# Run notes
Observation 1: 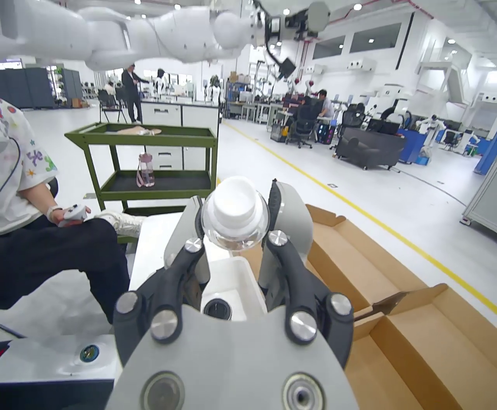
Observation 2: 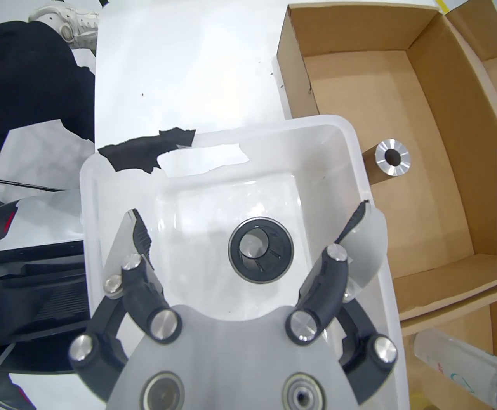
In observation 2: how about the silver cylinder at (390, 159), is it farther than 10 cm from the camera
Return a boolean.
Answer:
True
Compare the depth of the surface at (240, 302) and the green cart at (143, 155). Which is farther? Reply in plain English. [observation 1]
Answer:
The green cart at (143, 155) is the more distant one.
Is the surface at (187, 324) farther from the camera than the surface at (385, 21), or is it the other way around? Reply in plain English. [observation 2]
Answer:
The surface at (385, 21) is the farther one.
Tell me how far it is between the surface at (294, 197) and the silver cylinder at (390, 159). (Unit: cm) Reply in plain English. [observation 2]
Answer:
It's about 10.4 cm.
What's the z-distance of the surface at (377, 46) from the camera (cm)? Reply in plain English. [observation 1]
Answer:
The surface at (377, 46) sits about 449.6 cm away.
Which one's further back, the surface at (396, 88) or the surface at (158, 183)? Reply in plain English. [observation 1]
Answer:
I think the surface at (396, 88).
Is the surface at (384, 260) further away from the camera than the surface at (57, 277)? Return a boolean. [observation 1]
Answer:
False
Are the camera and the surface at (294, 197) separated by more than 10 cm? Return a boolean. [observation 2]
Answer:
True
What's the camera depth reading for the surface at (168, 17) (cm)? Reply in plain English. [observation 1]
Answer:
Estimated at 41.2 cm.
